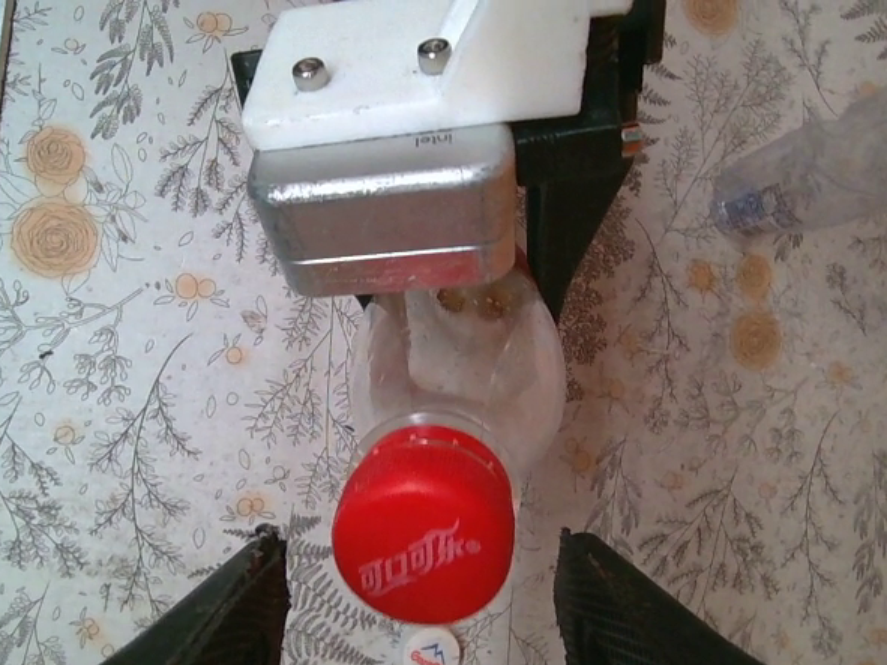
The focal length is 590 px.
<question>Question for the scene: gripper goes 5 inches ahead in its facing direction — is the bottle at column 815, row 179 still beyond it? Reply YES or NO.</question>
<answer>YES</answer>
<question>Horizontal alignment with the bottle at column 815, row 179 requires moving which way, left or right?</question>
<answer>Right</answer>
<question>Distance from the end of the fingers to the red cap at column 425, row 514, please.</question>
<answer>0.4 inches</answer>
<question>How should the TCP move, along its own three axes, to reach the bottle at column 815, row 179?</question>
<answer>8.0 inches to the right, 0.9 inches up, 9.2 inches forward</answer>
